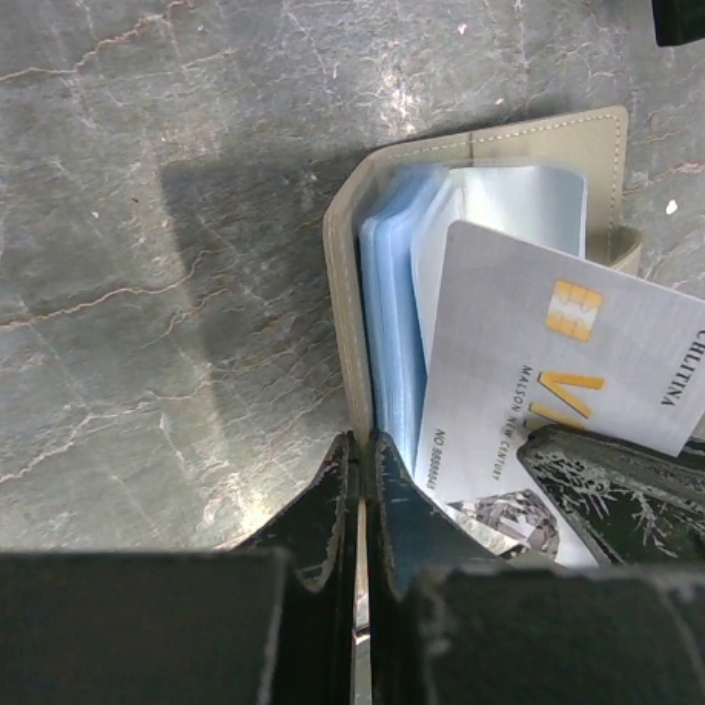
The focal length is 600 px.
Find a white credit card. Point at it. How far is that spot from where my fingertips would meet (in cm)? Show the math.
Where the fingertips would meet: pixel (363, 450), depth ≈ 14.9 cm
White credit card: pixel (549, 337), depth ≈ 11.9 cm
Forward = object depth − fingertip depth = 11.9 − 14.9 = -3.0 cm
Right of the fingertips ≈ 3.7 cm
Down from the fingertips ≈ -2.6 cm
Straight-line distance = √(forward² + right² + down²) = √((-3.0)² + 3.7² + (-2.6)²) = 5.4 cm
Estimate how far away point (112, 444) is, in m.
0.165
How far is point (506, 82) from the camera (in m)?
0.191
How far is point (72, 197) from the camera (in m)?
0.139
